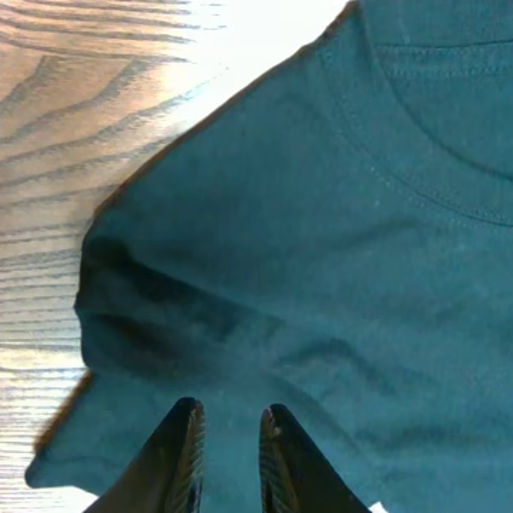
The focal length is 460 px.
From the hand's current position, the fabric near (391, 258) is to the right.
